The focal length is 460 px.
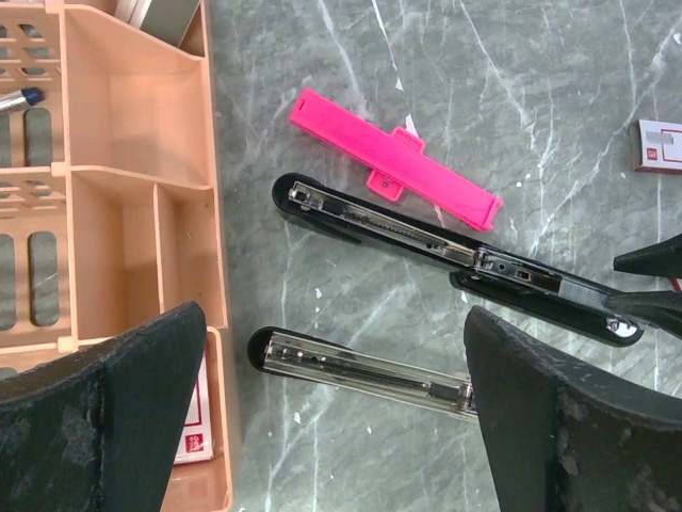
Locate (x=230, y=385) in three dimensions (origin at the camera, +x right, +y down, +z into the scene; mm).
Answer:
(-58, 68, 244)

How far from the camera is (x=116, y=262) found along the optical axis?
0.268 m

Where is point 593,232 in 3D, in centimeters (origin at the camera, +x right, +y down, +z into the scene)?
(19.6, -1.9, 35.2)

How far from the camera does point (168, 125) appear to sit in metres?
0.284

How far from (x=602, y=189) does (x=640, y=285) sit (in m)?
0.081

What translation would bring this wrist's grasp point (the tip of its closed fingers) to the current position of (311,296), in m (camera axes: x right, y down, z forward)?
(-0.017, 0.009, 0.163)

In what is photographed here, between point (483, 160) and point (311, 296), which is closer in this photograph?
point (311, 296)

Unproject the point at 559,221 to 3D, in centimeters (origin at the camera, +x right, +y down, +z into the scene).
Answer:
(16.8, -2.7, 34.8)

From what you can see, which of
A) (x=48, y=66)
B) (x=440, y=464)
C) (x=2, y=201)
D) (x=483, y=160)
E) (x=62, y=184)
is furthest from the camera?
(x=483, y=160)

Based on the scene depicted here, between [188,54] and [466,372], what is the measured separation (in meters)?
0.274

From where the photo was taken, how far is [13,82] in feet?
0.938

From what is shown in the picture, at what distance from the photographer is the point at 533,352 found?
100 mm

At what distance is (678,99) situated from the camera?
380mm

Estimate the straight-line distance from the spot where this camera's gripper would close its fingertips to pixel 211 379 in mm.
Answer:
166

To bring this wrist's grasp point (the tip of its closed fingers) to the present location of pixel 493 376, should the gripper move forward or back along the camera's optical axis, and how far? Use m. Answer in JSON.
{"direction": "back", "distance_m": 0.033}

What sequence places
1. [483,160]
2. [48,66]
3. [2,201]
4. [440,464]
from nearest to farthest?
[2,201] < [48,66] < [440,464] < [483,160]

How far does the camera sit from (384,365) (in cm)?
28.9

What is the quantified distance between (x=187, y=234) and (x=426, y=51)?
0.223 metres

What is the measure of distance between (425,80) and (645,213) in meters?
0.206

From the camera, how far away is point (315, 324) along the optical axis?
31.0 cm

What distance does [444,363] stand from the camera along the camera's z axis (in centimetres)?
32.1

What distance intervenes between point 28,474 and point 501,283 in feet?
0.942

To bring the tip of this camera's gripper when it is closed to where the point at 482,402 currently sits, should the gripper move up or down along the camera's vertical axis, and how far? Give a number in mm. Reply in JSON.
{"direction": "down", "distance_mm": 22}

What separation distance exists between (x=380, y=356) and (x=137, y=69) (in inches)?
9.37

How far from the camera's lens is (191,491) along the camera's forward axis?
0.226 m

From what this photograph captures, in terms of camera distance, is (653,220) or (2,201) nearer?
(2,201)

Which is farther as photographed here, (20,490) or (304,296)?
(304,296)
